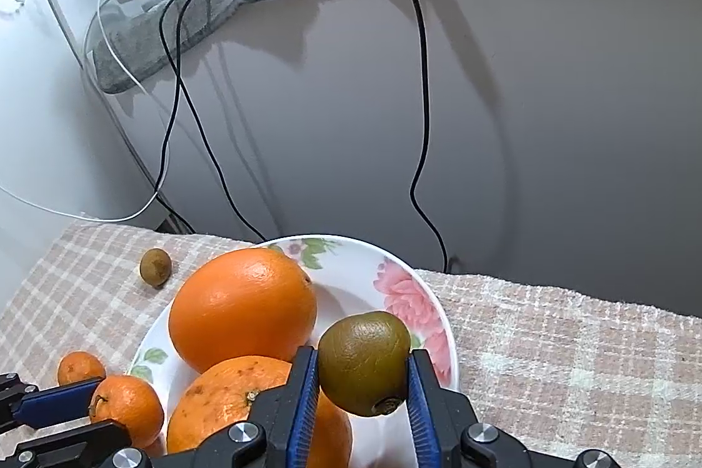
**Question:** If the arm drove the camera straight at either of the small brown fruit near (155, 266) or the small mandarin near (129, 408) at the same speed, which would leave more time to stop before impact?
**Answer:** the small brown fruit

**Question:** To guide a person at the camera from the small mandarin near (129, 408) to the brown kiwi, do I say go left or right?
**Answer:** right

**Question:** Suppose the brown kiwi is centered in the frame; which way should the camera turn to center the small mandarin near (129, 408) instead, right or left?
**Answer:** left

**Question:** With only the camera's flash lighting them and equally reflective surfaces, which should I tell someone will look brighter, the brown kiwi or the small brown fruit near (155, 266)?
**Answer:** the brown kiwi

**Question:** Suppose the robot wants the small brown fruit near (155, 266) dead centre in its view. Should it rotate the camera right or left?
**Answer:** left

